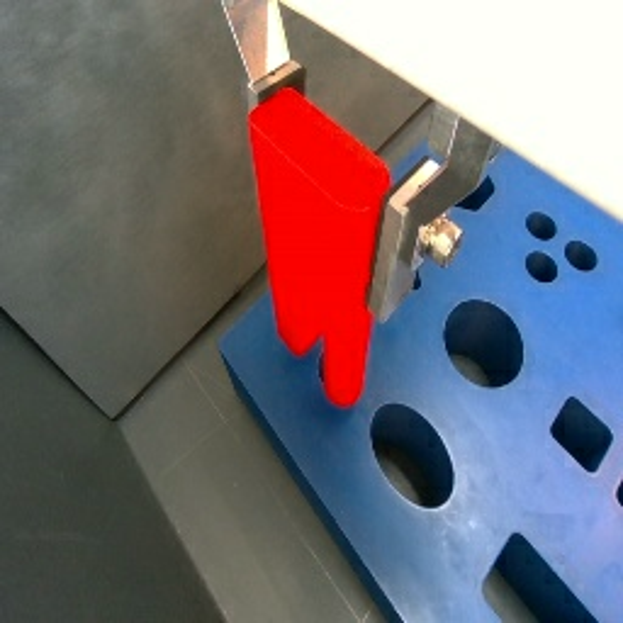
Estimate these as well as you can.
depth reading for pixel (278, 337) (centimetres): 22.4
pixel (305, 49) depth value (centimetres): 31.0
pixel (541, 332) depth (from camera) (centimetres): 21.3
distance camera to pixel (434, 417) (centimetres): 19.7
depth at pixel (130, 422) (centimetres): 26.1
measured depth of pixel (288, 582) (centimetres): 21.3
pixel (103, 568) distance from viewpoint (centimetres): 16.5
